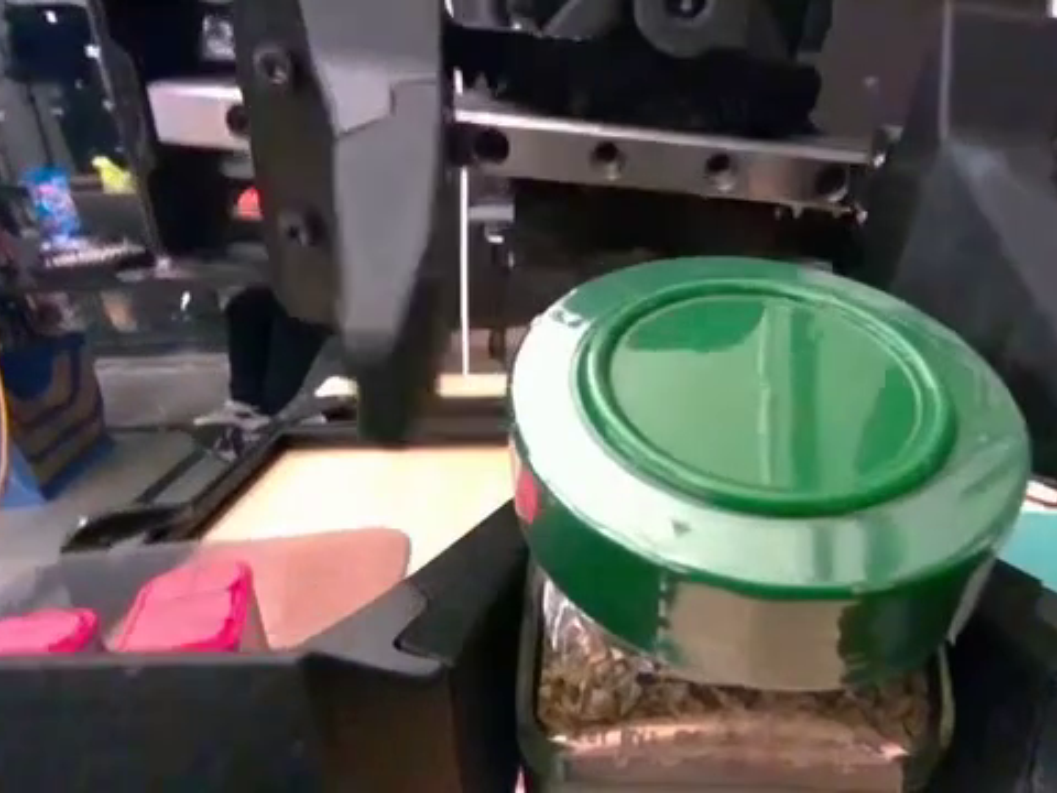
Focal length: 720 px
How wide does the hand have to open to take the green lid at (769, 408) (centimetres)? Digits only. 4.4
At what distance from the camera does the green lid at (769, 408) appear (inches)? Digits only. 2.6
